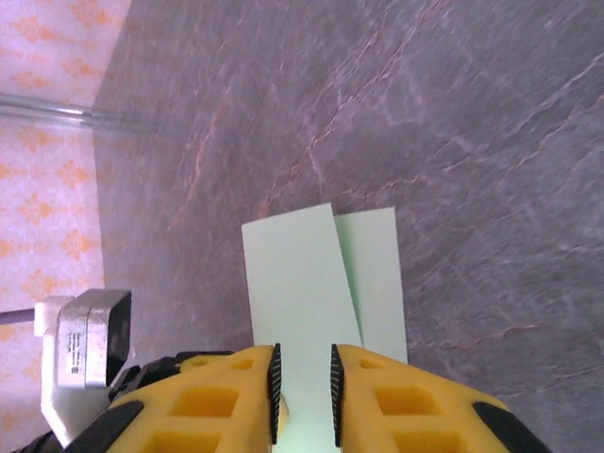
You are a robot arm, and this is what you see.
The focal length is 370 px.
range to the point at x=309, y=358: 20.5 cm.
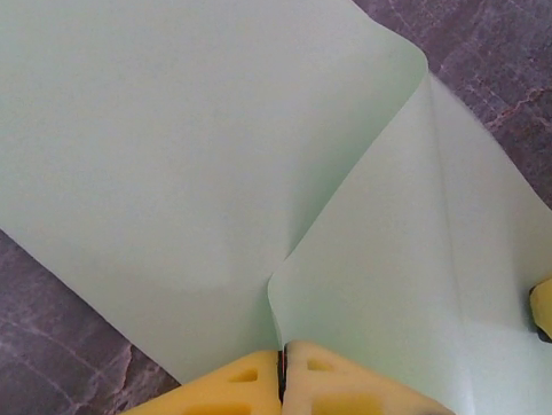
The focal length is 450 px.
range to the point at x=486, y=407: 10.8 cm.
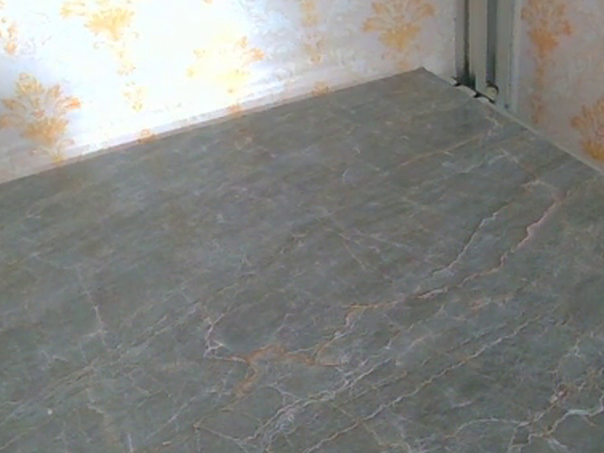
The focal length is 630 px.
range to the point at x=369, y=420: 22.5 cm.
